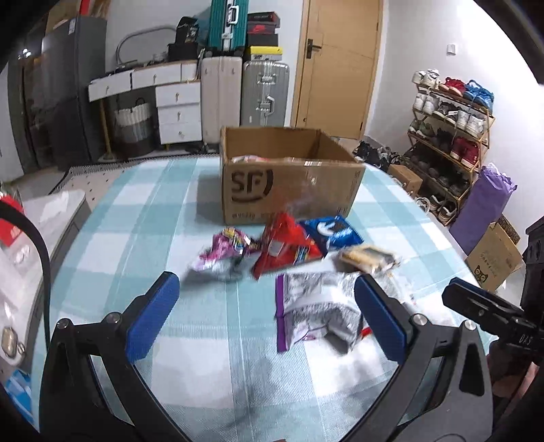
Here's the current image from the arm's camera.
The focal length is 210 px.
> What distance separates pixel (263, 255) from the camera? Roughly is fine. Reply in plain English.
From the lens, pixel (263, 255) is about 27 cm away.
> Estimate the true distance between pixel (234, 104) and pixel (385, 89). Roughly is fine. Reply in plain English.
The distance of pixel (234, 104) from pixel (385, 89) is about 199 cm.
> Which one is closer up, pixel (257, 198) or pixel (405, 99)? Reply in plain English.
Of pixel (257, 198) and pixel (405, 99), the camera is closer to pixel (257, 198).
